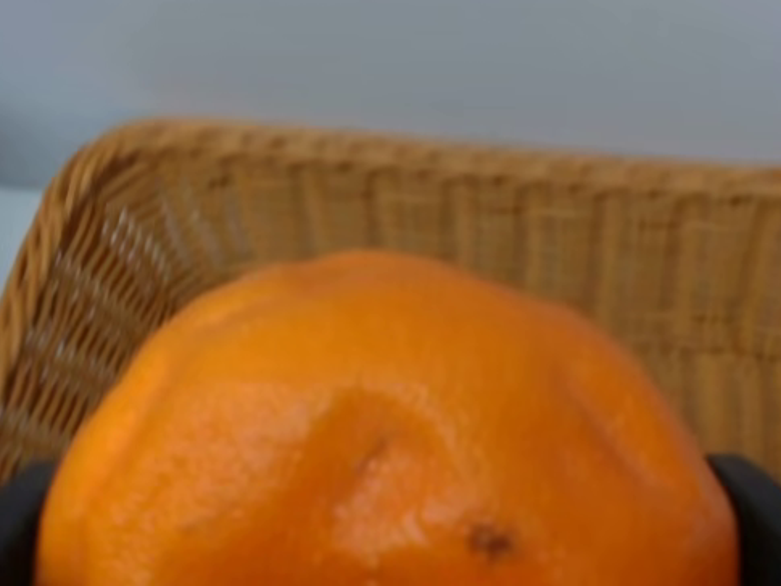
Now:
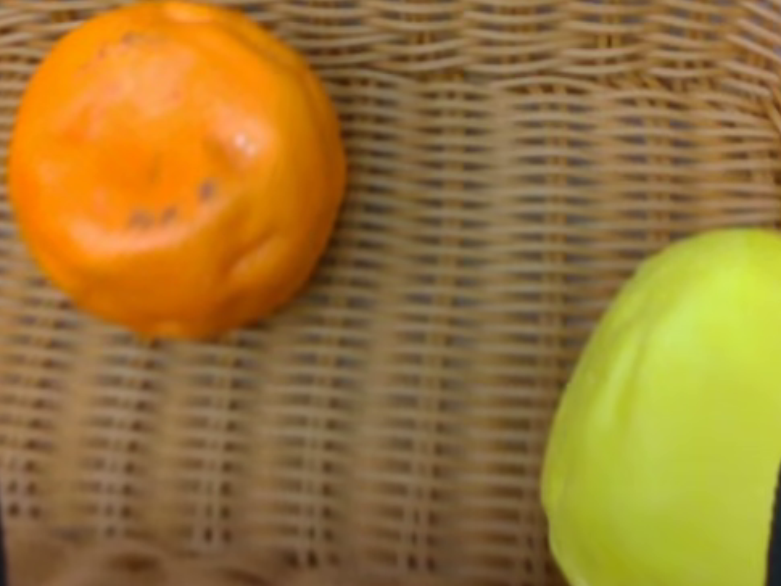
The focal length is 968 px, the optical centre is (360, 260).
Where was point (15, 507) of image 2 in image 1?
out of view
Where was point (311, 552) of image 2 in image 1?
out of view
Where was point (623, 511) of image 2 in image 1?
out of view
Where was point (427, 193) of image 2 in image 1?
hidden
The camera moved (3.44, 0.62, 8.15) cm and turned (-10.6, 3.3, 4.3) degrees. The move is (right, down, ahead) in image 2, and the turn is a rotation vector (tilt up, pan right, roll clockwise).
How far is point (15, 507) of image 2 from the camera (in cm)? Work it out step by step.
Match in image 1: out of view, so can't triangulate
Depth ~ 23.0 cm
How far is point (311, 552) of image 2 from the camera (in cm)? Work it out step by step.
Match in image 1: out of view, so can't triangulate
Depth ~ 22.0 cm
